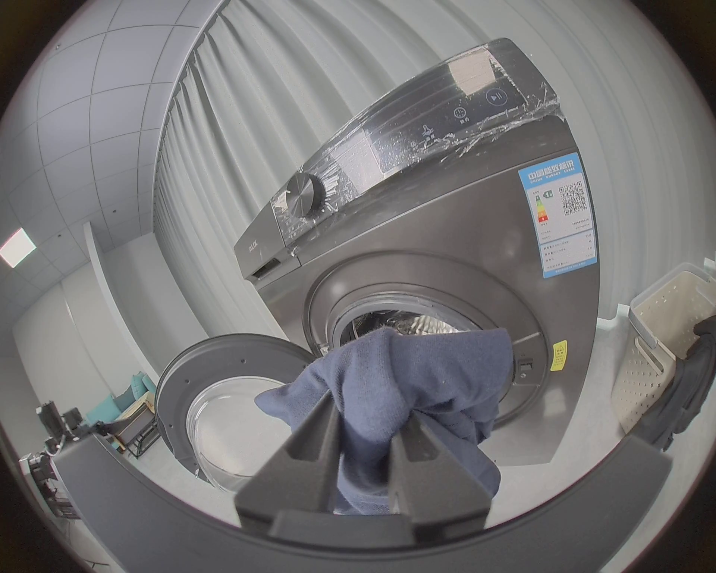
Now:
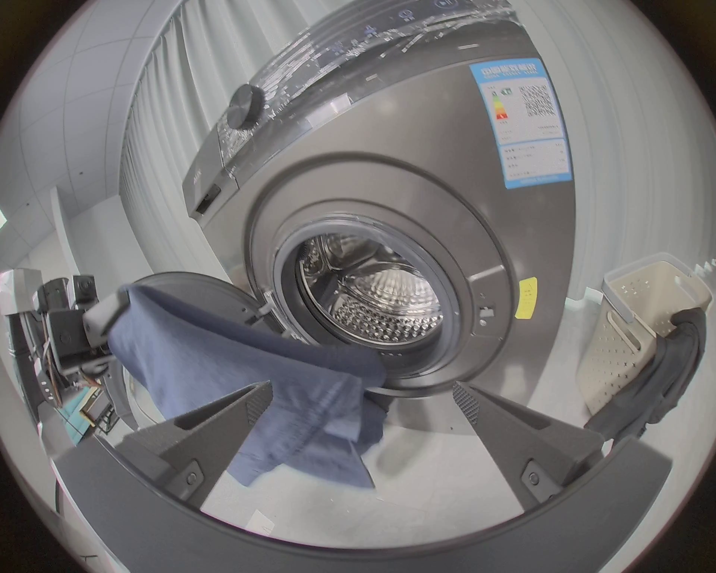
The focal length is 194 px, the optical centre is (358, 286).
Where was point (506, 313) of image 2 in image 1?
[542, 367]
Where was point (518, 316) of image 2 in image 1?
[552, 369]
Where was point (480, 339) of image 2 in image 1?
[521, 387]
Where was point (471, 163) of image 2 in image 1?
[515, 258]
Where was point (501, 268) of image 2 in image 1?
[538, 334]
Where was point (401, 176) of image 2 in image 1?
[454, 269]
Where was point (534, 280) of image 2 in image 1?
[564, 342]
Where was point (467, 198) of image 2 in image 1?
[510, 285]
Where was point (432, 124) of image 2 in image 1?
[482, 227]
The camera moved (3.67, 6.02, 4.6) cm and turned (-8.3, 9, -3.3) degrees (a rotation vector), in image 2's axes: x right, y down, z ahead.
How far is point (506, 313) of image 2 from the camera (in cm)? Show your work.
In image 1: (542, 367)
Lens distortion: too large to triangulate
Depth by eye ≈ 19.5 cm
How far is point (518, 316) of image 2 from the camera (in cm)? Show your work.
In image 1: (552, 369)
Lens distortion: too large to triangulate
Depth by eye ≈ 18.6 cm
